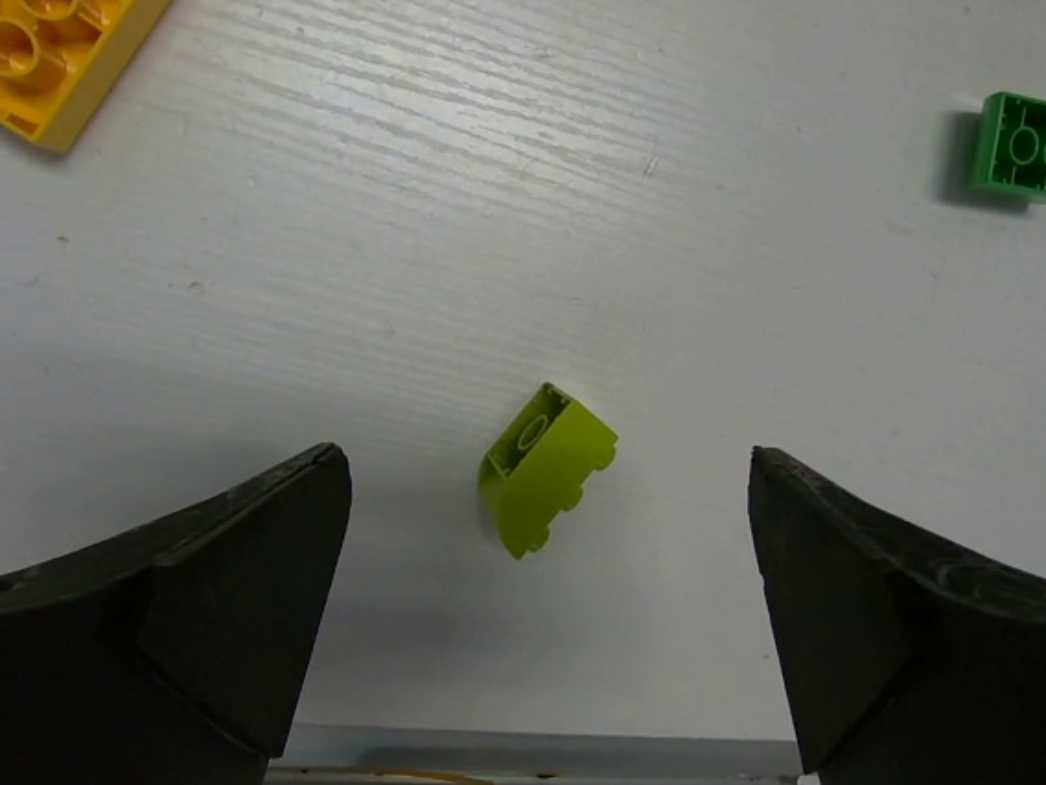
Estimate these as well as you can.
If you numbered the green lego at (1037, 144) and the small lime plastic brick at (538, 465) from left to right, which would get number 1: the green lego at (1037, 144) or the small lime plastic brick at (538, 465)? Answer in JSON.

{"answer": "the small lime plastic brick"}

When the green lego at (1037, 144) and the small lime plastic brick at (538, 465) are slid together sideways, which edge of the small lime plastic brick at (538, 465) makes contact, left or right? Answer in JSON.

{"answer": "right"}

